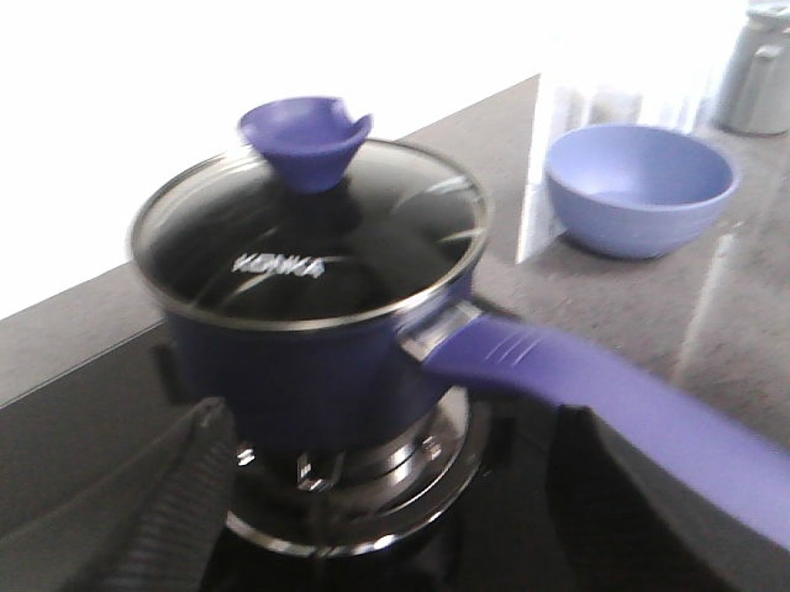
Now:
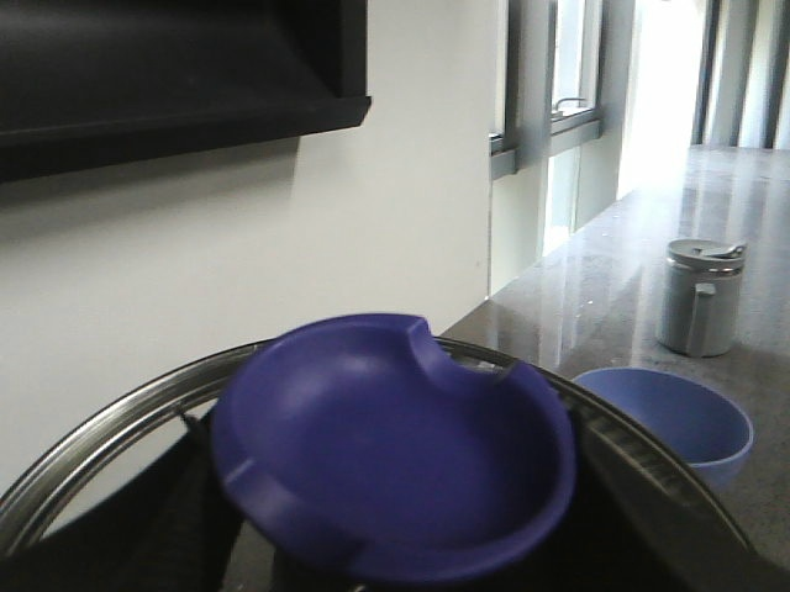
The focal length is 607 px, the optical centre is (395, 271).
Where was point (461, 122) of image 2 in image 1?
out of view
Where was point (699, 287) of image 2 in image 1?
[761, 50]
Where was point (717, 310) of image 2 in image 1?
[777, 79]
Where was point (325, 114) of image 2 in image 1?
out of view
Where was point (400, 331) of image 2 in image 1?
moved
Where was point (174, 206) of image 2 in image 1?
out of view
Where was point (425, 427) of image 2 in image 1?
moved
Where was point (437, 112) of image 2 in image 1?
out of view
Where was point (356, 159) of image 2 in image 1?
out of view
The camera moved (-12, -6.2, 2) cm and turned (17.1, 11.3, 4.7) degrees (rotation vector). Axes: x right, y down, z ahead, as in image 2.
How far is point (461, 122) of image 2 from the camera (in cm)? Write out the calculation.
Same point in image 1: out of view, so can't triangulate
Estimated depth ≈ 70.9 cm
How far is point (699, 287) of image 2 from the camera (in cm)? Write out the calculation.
Same point in image 1: (761, 50)
Lens distortion: small
Without the rotation = (761, 50) rotated by (-17.1, -11.3, -4.7) degrees = (587, 230)
Shift in x = 587 - 699 = -112 px
Pixels from centre = 587 - 395 = 192 px
Depth = (focal length × move right - pixels from centre × move ahead) / shift = (607 × (-12) - 192 × 2) / (-112) = (-7284 - 384) / (-112) = -7668 / (-112) = 68.5 cm
